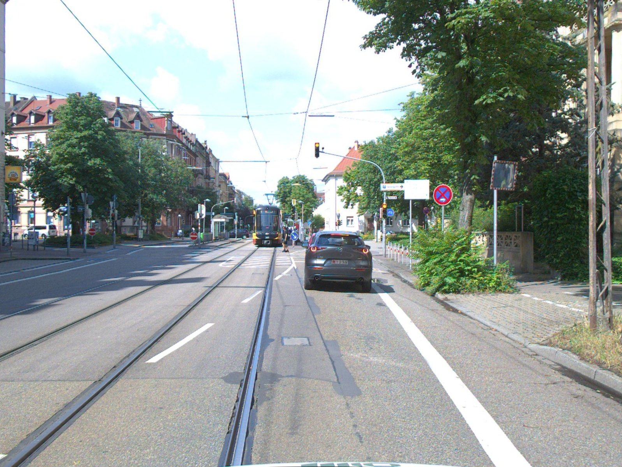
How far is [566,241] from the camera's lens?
18463 mm

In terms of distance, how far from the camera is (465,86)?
1635 cm

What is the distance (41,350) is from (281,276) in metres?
12.8

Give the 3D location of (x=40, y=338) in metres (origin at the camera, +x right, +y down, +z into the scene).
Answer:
(-3.80, 1.41, 8.87)

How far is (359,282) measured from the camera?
16.7 meters

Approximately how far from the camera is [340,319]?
1108cm

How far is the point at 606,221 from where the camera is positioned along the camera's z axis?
8712 mm

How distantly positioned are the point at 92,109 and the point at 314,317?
171 ft

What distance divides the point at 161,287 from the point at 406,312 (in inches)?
285

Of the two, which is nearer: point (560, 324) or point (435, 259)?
point (560, 324)

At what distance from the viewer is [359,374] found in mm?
6834

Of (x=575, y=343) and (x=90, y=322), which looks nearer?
(x=575, y=343)

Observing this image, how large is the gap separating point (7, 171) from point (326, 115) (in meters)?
20.5

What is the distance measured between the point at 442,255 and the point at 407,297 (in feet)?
7.16

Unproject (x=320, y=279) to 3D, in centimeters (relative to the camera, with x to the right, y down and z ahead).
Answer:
(26, 111, 1612)

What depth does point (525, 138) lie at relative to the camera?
2172 cm

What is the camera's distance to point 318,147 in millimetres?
37343

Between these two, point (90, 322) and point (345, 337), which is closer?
point (345, 337)

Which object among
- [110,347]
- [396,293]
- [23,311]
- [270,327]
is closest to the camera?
[110,347]

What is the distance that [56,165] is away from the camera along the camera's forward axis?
60.4 metres

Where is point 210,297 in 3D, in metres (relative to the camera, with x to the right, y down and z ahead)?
(-2.27, 1.38, 14.23)

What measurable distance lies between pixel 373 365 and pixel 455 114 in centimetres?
1099

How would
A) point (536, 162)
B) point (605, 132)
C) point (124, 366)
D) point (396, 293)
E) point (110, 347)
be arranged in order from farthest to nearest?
point (536, 162), point (396, 293), point (605, 132), point (110, 347), point (124, 366)
